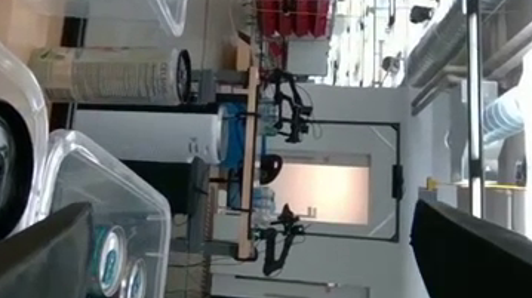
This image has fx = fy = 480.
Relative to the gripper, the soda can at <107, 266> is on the left.
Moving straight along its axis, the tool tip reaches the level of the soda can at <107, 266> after 7.8 in.
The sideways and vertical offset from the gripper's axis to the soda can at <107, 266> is 3.2 in left and 5.8 in down.
